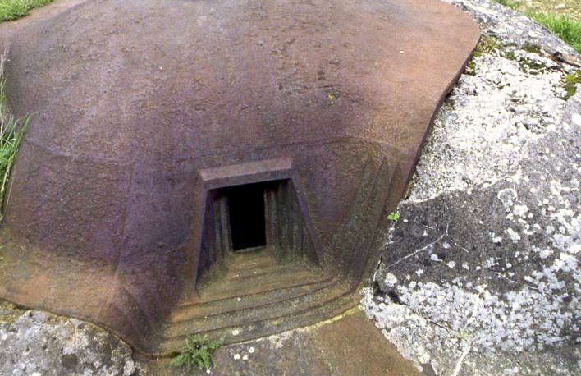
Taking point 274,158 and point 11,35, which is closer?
point 274,158

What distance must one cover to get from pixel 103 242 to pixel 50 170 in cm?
33

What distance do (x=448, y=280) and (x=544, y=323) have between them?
329 mm

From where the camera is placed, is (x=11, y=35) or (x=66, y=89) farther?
(x=11, y=35)

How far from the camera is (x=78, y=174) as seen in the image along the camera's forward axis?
174 cm

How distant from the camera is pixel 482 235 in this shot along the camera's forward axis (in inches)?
72.4

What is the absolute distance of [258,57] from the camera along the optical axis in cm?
188

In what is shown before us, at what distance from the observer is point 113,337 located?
5.47ft

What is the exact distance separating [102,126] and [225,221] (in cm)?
53

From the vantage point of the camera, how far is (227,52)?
6.17 feet

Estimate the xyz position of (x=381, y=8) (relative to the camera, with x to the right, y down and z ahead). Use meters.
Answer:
(0.40, -0.79, 2.36)

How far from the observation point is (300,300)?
1.81 m

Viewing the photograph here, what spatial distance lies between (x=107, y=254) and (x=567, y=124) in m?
1.74

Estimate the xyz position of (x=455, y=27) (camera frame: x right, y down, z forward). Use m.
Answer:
(0.74, -0.73, 2.42)

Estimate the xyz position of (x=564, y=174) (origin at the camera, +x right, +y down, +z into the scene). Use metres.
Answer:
(0.96, -0.05, 1.92)

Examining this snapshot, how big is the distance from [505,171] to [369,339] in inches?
30.3

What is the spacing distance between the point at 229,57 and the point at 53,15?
107 cm

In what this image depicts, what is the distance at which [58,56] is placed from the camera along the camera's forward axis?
197cm

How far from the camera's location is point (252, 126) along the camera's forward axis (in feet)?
5.80

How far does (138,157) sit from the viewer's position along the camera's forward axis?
172 cm
